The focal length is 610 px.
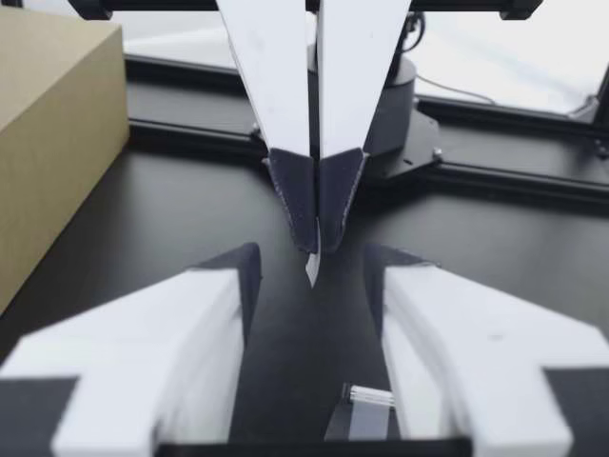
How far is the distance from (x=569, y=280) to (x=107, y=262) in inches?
14.96

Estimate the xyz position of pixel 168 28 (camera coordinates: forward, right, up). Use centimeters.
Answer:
(84.9, -21.6, 27.7)

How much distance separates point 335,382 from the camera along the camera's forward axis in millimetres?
403

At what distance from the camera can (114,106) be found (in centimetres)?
56.5

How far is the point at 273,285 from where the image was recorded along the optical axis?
471mm

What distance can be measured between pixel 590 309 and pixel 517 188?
17.1 cm

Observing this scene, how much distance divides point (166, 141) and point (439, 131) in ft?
1.019

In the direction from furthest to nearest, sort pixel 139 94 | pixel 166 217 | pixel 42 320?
pixel 139 94
pixel 166 217
pixel 42 320

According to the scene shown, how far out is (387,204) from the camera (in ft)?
1.901

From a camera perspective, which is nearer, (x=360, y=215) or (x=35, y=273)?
(x=35, y=273)

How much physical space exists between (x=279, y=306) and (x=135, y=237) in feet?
0.453

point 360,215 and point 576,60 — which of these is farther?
point 576,60

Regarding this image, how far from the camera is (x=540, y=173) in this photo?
2.057ft

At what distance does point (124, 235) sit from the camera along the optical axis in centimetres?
49.8

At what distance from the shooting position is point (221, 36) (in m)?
0.860

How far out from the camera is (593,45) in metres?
0.781

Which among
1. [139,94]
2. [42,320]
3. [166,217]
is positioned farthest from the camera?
[139,94]

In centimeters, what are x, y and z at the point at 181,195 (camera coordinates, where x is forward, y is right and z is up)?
(55.1, -12.9, 2.7)

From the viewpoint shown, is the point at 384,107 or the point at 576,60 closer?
the point at 384,107

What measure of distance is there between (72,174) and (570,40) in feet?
2.102

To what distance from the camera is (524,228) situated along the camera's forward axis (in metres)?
0.571

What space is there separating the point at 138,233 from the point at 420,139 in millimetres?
307

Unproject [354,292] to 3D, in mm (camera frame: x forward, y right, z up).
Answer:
(474, 24, -53)
